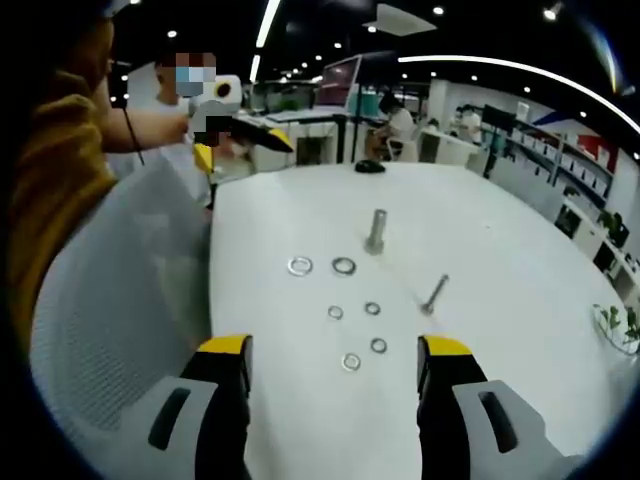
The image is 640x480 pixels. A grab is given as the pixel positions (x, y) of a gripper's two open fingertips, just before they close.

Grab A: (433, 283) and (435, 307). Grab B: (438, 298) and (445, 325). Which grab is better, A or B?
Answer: A

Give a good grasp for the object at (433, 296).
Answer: [[432, 283], [438, 307]]

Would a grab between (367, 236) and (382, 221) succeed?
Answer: Yes

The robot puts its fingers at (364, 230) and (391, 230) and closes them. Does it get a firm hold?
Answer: Yes

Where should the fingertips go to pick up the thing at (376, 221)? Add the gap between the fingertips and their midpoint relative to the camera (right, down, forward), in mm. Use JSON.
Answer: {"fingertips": [[365, 229], [390, 230]], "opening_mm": 38, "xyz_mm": [74, -21, 308]}

